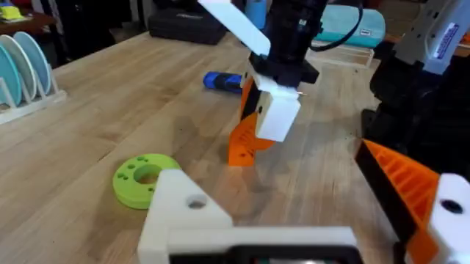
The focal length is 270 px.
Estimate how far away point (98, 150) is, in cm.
41.7
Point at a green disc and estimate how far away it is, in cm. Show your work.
Location: (136, 175)
Opposite edges: (122, 202), (160, 154)
Span in the image = sqrt((160 - 122)^2 + (202 - 154)^2) = 61 px
Physical span: about 8.4 cm
Depth = focal length * physical span / span in the image = 270 * 8.4 / 61 = 37.2 cm
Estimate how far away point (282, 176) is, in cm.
40.0
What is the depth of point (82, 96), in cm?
54.5
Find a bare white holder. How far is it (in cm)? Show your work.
Location: (45, 100)
Opposite edges: (21, 76), (34, 111)
Span in the image = sqrt((34 - 21)^2 + (111 - 76)^2) = 37 px
Physical span: about 6.4 cm
Depth = focal length * physical span / span in the image = 270 * 6.4 / 37 = 46.7 cm
